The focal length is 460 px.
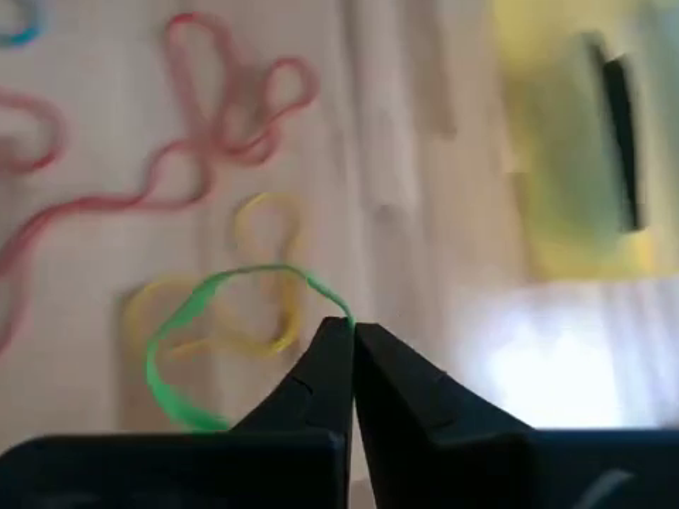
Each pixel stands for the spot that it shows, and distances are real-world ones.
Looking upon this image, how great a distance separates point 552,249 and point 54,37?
1.098 ft

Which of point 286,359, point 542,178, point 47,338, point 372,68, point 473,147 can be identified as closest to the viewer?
point 47,338

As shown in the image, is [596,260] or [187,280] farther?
[596,260]

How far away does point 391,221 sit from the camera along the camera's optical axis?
0.271 meters

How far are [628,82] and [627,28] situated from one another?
0.079 m

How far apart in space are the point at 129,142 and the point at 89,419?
11.7 centimetres

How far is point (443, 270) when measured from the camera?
0.285 meters

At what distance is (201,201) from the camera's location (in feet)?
0.694

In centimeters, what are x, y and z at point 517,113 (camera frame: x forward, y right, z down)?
(35.5, 13.5, -10.7)

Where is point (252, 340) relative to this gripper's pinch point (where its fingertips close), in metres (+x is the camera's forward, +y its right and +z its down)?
(0.102, -0.046, 0.021)

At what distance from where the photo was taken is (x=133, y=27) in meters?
0.209

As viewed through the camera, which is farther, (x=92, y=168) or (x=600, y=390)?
(x=600, y=390)

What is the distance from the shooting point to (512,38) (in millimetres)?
365

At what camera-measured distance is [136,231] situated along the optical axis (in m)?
0.193

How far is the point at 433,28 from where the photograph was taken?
32.4 centimetres

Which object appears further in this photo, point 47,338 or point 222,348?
point 222,348

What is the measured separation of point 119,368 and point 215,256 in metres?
0.063

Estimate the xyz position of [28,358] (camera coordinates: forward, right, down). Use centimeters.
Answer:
(16.3, -11.6, 3.9)

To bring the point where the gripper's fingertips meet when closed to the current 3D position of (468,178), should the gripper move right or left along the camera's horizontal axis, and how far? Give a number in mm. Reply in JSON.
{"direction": "right", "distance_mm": 82}

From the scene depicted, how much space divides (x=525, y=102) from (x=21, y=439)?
1.237ft

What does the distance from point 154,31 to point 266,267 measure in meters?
0.125

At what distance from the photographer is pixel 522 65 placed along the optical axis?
1.200ft

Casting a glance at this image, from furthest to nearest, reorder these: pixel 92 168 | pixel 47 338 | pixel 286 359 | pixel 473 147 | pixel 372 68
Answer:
pixel 473 147 → pixel 372 68 → pixel 286 359 → pixel 92 168 → pixel 47 338

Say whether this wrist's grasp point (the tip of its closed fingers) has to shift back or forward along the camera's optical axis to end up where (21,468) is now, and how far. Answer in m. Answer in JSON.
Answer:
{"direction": "back", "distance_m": 0.076}

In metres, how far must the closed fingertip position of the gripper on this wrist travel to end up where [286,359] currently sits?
0.118

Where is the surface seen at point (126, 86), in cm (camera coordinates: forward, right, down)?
(20.2, -9.7, -7.6)

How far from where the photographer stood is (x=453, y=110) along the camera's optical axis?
319 millimetres
